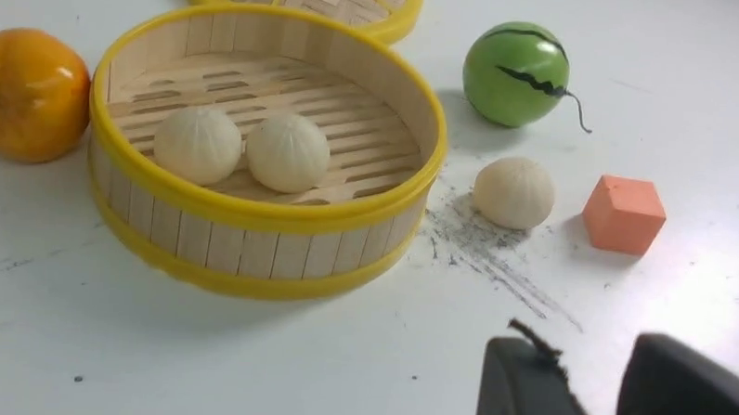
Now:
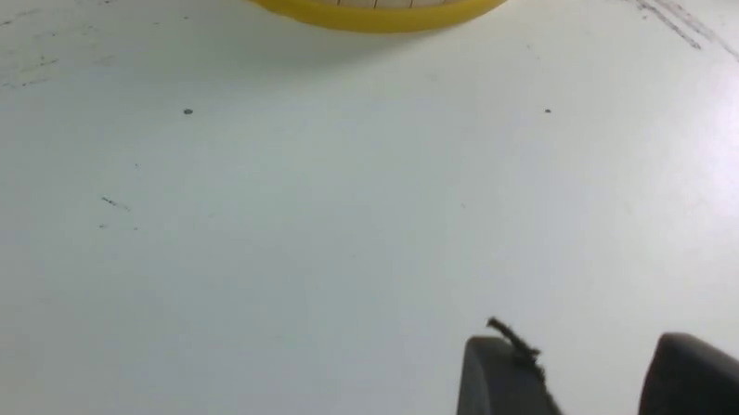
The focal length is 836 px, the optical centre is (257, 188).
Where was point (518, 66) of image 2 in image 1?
[396, 333]
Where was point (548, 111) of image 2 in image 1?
[424, 377]
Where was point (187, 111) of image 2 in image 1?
[82, 378]
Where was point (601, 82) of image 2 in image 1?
[468, 349]
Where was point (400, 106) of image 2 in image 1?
[292, 372]
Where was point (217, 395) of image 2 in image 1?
out of view
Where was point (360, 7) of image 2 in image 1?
[254, 278]
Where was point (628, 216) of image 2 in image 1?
out of view
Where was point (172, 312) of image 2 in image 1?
out of view
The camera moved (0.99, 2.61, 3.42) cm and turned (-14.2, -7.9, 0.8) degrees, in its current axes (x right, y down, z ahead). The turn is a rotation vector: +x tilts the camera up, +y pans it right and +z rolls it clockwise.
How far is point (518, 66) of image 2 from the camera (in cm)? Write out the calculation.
In image 1: (396, 333)
Lens distortion: small
Without the rotation = (396, 333) rotated by (14.2, 7.9, -0.8) degrees = (517, 122)
Parallax in y = 122 - 66 = 56 px
Pixels from centre = 122 - 188 = -66 px
Depth = (focal length * move down - pixels from centre * move ahead) / parallax = (836 * 2.61 - (-66) * 3.42) / 56 = (2181.96 - (-225.72)) / 56 = 2407.68 / 56 = 43.0 cm
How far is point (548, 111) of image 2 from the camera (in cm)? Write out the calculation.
In image 1: (424, 377)
Lens distortion: small
Without the rotation = (424, 377) rotated by (14.2, 7.9, -0.8) degrees = (544, 166)
Parallax in y = 166 - 111 = 55 px
Pixels from centre = 166 - 188 = -22 px
Depth = (focal length * move down - pixels from centre * move ahead) / parallax = (836 * 2.61 - (-22) * 3.42) / 55 = (2181.96 - (-75.24)) / 55 = 2257.2 / 55 = 41.0 cm
